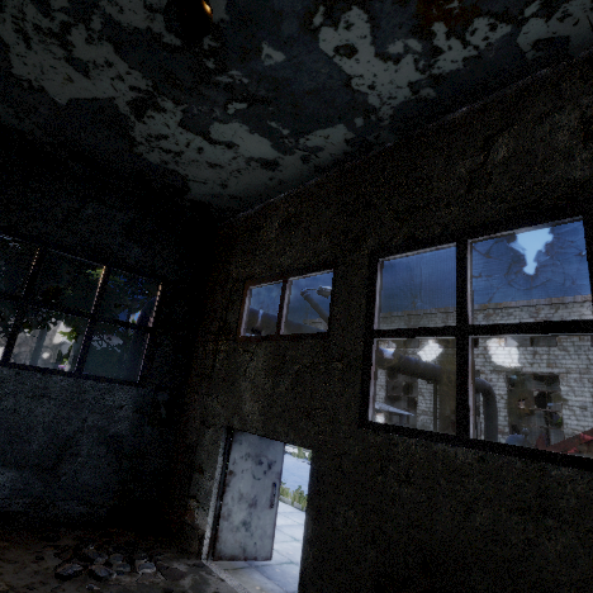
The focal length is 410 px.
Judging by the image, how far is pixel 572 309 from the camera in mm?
25764

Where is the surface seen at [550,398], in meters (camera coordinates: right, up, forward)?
(23.31, -9.25, 41.31)

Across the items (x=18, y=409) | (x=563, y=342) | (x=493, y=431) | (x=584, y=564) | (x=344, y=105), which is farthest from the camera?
(x=563, y=342)

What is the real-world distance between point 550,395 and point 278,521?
1527 inches

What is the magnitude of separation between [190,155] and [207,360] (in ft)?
14.4

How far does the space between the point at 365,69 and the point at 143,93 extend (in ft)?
10.9

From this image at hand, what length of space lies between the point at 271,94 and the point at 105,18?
2.33m

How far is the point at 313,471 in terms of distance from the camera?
594cm

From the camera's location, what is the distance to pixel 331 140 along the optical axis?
6.52 metres

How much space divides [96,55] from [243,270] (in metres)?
4.85

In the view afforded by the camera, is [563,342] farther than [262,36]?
Yes

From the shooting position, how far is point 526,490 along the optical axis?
13.3 ft

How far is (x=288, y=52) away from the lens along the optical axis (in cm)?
488

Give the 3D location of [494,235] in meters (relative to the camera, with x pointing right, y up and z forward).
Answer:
(2.27, 0.73, 4.91)

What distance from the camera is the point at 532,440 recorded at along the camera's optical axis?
4175 cm

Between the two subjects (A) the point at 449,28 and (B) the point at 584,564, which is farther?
(A) the point at 449,28

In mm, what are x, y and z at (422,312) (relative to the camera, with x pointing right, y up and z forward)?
(9537, -1084, 32726)

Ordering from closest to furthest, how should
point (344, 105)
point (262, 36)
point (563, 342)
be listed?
point (262, 36) → point (344, 105) → point (563, 342)

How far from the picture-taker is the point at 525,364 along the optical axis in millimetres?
26927

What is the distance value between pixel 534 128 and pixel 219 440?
693cm

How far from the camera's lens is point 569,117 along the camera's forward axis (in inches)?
179

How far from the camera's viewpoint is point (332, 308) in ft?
21.4

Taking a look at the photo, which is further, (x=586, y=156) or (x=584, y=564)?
(x=586, y=156)
